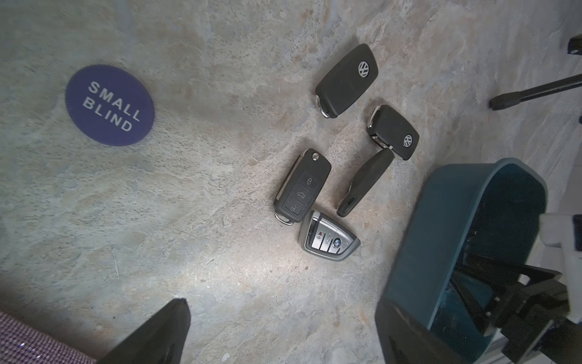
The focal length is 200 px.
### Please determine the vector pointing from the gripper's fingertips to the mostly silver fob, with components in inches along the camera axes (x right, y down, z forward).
1.8, 0.0, 4.4

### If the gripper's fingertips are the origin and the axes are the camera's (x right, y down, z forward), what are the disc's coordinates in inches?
-4.5, -4.0, 1.5

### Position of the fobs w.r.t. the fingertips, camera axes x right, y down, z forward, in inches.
0.6, -2.1, 3.3

